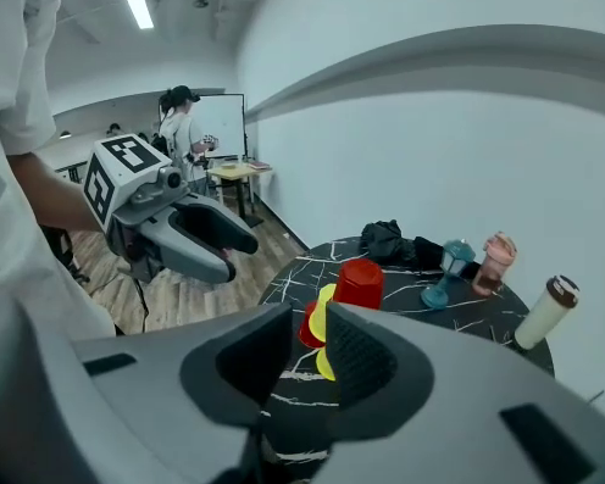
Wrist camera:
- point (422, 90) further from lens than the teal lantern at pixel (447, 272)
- Yes.
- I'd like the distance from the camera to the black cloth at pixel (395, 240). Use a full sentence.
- The black cloth at pixel (395, 240) has a depth from the camera of 23 in.
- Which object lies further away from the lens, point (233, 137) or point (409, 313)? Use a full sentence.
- Between point (233, 137) and point (409, 313), the more distant from the lens is point (233, 137).
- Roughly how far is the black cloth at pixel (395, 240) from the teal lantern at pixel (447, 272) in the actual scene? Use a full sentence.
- The real-world distance between the black cloth at pixel (395, 240) and the teal lantern at pixel (447, 272) is approximately 9 in.
